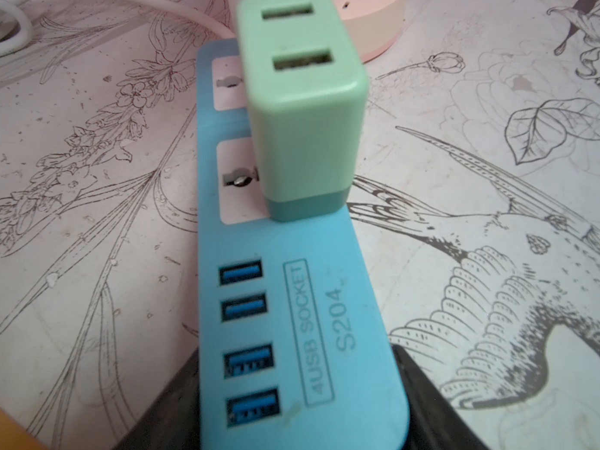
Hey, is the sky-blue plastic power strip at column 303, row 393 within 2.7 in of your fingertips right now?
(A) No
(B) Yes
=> B
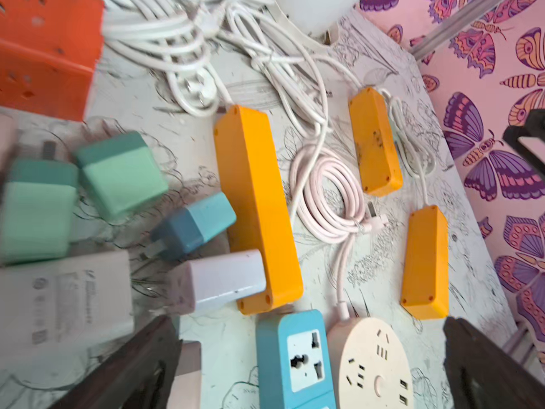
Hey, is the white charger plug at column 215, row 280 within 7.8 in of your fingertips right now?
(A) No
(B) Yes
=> B
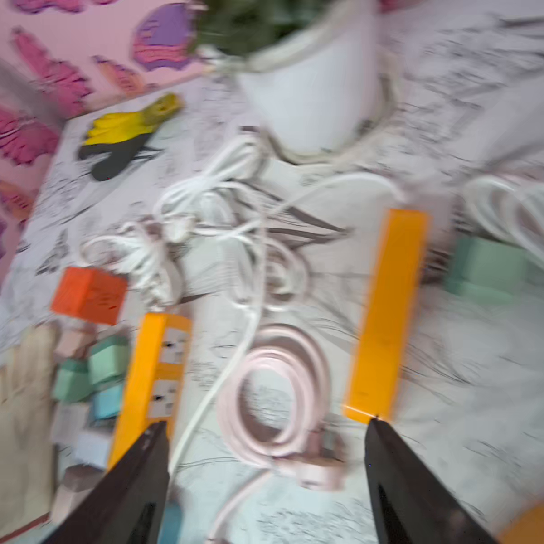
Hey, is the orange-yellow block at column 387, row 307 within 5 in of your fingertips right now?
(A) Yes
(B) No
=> B
